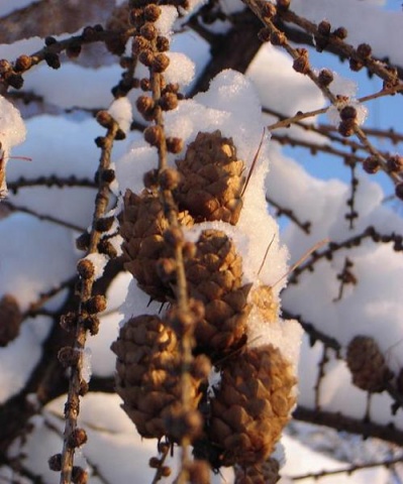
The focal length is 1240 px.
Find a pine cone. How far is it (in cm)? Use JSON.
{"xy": [218, 292], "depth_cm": 30.2}
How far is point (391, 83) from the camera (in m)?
0.33
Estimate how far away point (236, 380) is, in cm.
30.0
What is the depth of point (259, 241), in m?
0.34
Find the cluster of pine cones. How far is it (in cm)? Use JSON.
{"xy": [212, 322], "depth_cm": 29.9}
